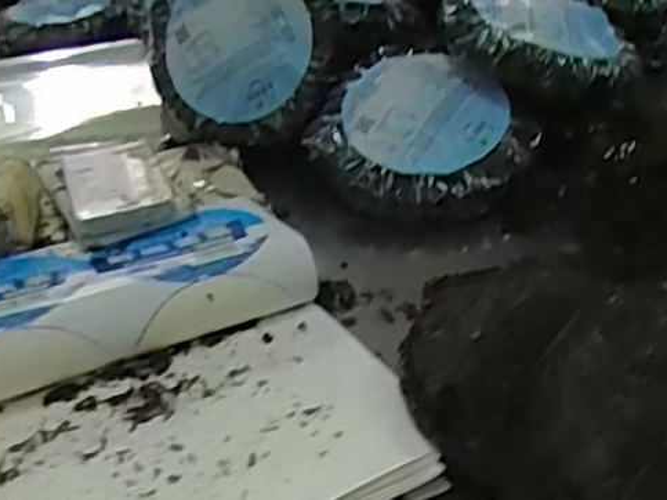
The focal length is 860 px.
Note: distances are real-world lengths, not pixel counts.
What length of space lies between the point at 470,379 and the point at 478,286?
0.10 meters

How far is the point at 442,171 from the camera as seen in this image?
30.09 inches

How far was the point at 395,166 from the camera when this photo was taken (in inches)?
29.73

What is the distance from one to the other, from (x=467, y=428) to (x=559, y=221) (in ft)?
1.02

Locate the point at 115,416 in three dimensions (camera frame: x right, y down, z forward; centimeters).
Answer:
(-14.1, 10.8, 55.6)

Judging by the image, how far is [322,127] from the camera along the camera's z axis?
782mm

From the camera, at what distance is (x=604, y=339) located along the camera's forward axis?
18.53 inches

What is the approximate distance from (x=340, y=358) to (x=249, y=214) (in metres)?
0.18

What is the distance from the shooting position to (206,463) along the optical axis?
51.5 cm

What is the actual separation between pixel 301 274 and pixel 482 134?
0.24m

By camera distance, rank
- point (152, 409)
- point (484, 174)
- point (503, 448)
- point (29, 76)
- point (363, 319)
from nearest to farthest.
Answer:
point (503, 448), point (152, 409), point (363, 319), point (484, 174), point (29, 76)

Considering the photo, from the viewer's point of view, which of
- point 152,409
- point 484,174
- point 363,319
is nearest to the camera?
point 152,409

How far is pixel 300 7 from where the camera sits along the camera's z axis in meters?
0.84

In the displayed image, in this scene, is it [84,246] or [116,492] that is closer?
[116,492]

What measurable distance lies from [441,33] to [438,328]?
0.36 meters

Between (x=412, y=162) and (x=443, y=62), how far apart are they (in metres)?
0.12

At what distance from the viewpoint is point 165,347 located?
23.74 inches

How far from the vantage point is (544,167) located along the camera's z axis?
2.733 ft

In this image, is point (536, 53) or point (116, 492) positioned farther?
point (536, 53)

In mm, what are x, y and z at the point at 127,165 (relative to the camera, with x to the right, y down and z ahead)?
(-178, -74, 743)

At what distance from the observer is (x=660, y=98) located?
91.8 centimetres

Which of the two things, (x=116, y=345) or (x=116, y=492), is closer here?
(x=116, y=492)

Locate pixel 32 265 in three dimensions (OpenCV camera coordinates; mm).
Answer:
(-223, 12, 637)
